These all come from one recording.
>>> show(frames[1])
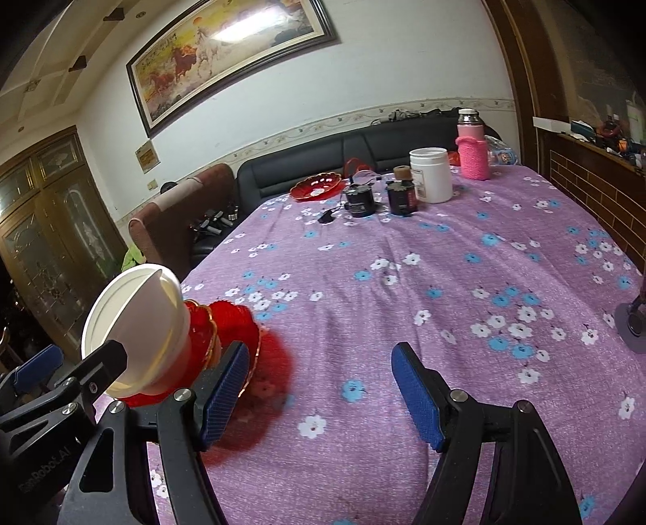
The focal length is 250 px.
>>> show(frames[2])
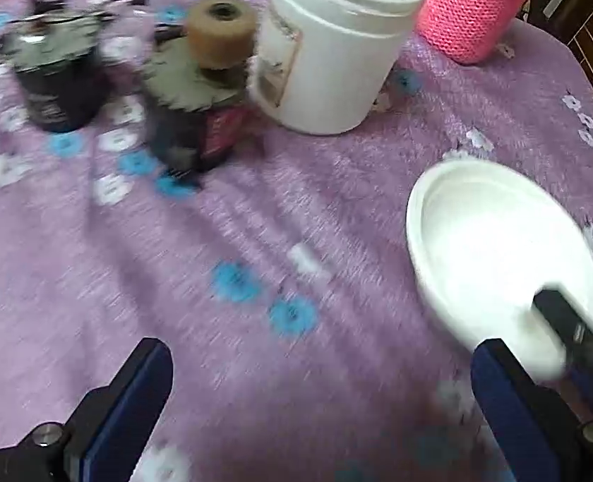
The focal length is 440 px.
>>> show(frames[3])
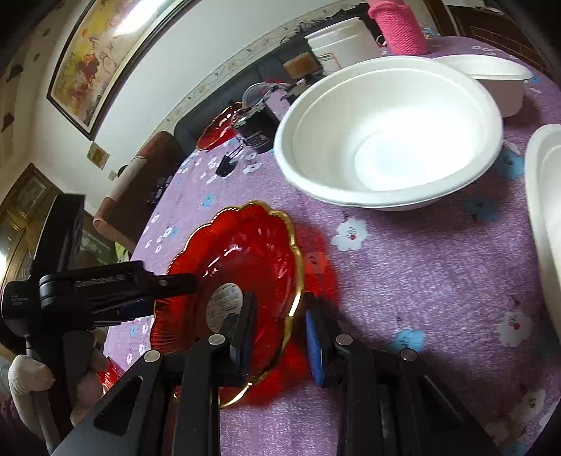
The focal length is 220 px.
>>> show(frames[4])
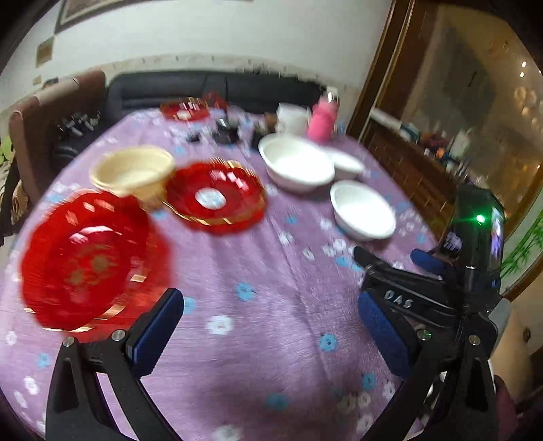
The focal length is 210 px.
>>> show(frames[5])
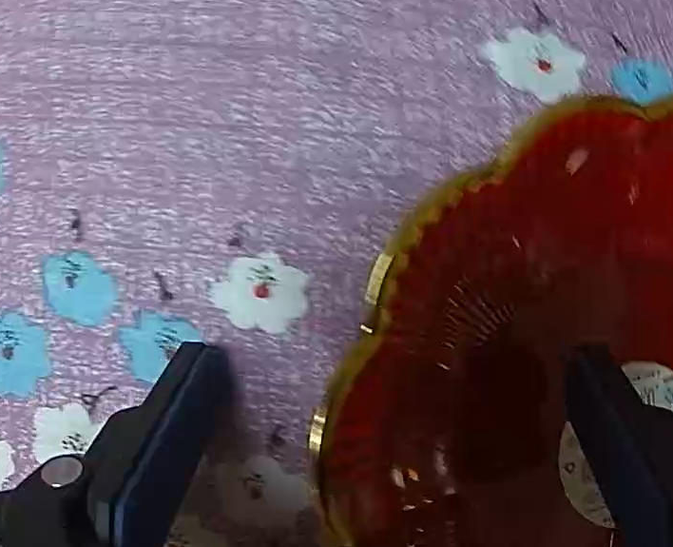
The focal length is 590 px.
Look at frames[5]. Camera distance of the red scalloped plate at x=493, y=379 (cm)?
roughly 13.0 centimetres

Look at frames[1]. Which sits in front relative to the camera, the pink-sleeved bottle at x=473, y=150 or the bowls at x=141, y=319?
the bowls

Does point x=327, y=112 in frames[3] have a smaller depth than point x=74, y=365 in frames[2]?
yes

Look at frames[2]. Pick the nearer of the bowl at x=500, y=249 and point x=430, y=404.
point x=430, y=404

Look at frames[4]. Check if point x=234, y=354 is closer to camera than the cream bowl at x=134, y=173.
yes

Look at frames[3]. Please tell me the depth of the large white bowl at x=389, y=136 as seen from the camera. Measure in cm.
roughly 14.5 centimetres

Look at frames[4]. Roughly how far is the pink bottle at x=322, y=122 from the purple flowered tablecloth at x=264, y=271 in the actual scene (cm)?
roughly 54.7 centimetres

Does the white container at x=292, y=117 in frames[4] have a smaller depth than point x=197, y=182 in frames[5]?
no

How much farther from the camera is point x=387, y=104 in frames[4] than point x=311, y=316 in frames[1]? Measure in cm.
88.4 centimetres

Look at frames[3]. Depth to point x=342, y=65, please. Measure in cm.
roughly 18.4 centimetres

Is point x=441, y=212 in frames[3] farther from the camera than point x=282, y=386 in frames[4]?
no

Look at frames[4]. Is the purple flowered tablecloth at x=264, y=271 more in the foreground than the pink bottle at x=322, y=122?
yes

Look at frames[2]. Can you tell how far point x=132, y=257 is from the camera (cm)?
roughly 20.6 centimetres

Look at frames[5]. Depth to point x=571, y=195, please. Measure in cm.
roughly 12.3 centimetres

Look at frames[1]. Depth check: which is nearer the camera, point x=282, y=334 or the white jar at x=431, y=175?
point x=282, y=334

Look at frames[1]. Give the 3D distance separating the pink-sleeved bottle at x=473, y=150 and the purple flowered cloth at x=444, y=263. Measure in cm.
roughly 37.8 centimetres

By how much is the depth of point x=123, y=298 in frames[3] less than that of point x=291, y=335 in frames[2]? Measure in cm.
9.7 centimetres

